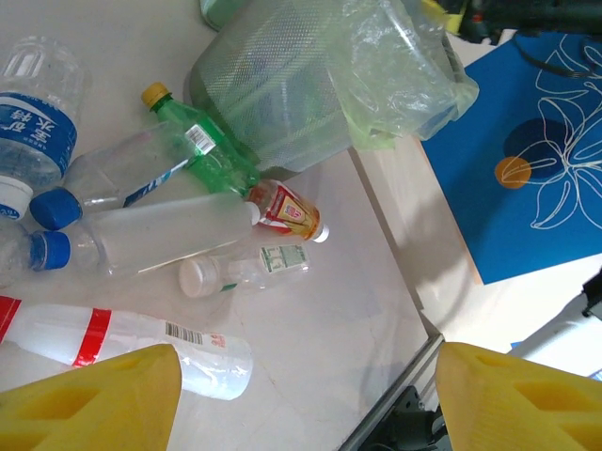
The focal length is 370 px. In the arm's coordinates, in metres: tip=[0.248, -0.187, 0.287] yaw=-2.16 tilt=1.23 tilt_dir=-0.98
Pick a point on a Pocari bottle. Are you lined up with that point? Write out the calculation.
Pocari bottle: at (42, 77)
Spot straight below the gripper: (15, 439)
Gap right in the image ≈ -0.092 m, ignoring height (the point only appears right of the landing spot because of the viewpoint)
Gap up in the image ≈ 0.244 m
Image right, in the arm's axes = (cos(yaw), sin(yaw)) = (cos(-2.16), sin(-2.16)) = (-0.556, -0.831)
Image up, in the arm's axes = (-sin(yaw), cos(yaw)) = (0.831, -0.556)
Move = gap right * image right + gap up * image up = -0.092 * (-0.556, -0.831) + 0.244 * (0.831, -0.556) = (0.254, -0.059) m
Target = tip + move = (0.248, -0.187) + (0.254, -0.059) = (0.502, -0.246) m
Distance to move = sqrt(0.254^2 + (-0.059)^2) = 0.261 m
Lined up (within 0.02 m)? 0.261 >= 0.02, so no
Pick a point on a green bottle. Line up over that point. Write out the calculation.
Green bottle: at (220, 166)
Spot straight below the gripper: (15, 439)
Gap right in the image ≈ 0.087 m
Gap up in the image ≈ 0.276 m
Image right, in the arm's axes = (cos(yaw), sin(yaw)) = (cos(-2.16), sin(-2.16)) = (-0.556, -0.831)
Image up, in the arm's axes = (-sin(yaw), cos(yaw)) = (0.831, -0.556)
Move = gap right * image right + gap up * image up = 0.087 * (-0.556, -0.831) + 0.276 * (0.831, -0.556) = (0.181, -0.226) m
Target = tip + move = (0.248, -0.187) + (0.181, -0.226) = (0.429, -0.413) m
Distance to move = sqrt(0.181^2 + (-0.226)^2) = 0.290 m
Already lined up (within 0.02 m)? 0.290 >= 0.02, so no
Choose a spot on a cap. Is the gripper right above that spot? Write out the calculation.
Cap: at (55, 209)
Spot straight below the gripper: (15, 439)
Gap right in the image ≈ -0.042 m, ignoring height (the point only appears right of the landing spot because of the viewpoint)
Gap up in the image ≈ 0.150 m
Image right, in the arm's axes = (cos(yaw), sin(yaw)) = (cos(-2.16), sin(-2.16)) = (-0.556, -0.831)
Image up, in the arm's axes = (-sin(yaw), cos(yaw)) = (0.831, -0.556)
Move = gap right * image right + gap up * image up = -0.042 * (-0.556, -0.831) + 0.150 * (0.831, -0.556) = (0.148, -0.048) m
Target = tip + move = (0.248, -0.187) + (0.148, -0.048) = (0.396, -0.235) m
Distance to move = sqrt(0.148^2 + (-0.048)^2) = 0.156 m
Lined up (within 0.02 m)? 0.156 >= 0.02, so no
